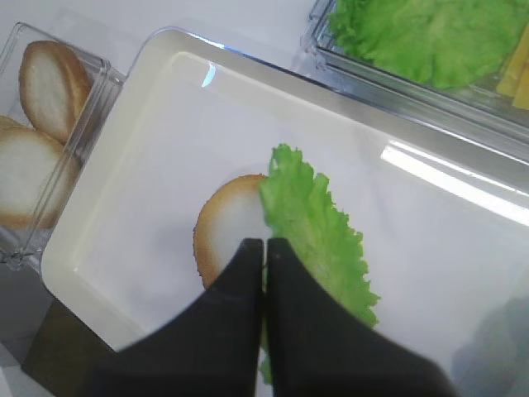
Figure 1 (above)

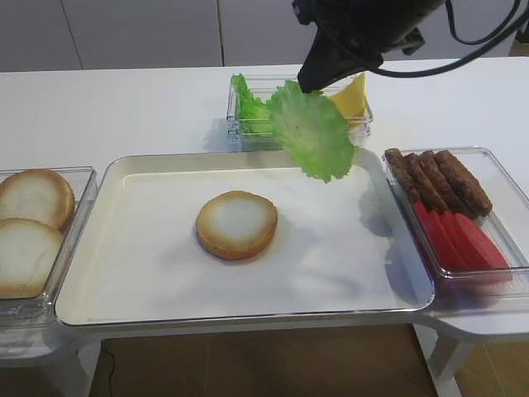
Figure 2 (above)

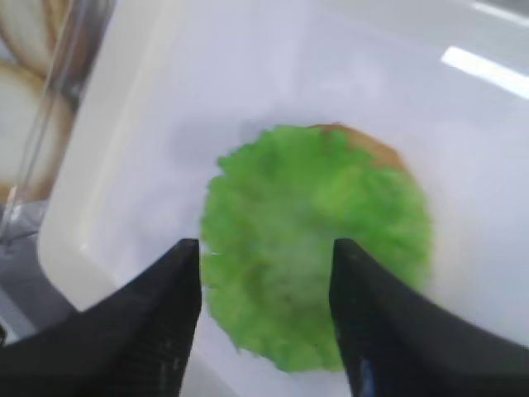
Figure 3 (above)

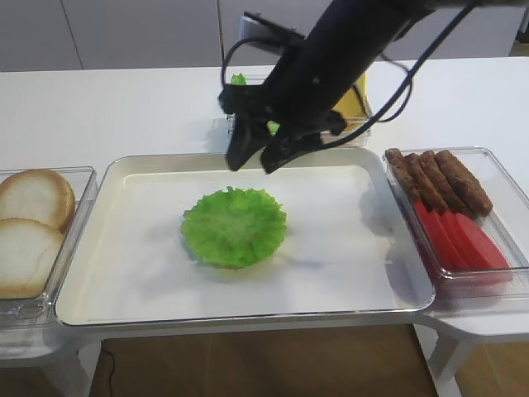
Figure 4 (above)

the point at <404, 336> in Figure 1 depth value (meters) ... 0.261
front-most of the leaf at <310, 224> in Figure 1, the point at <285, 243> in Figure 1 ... point at <285, 243> in Figure 1
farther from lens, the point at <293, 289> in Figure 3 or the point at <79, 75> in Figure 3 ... point at <79, 75> in Figure 3
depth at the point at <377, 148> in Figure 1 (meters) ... 0.285
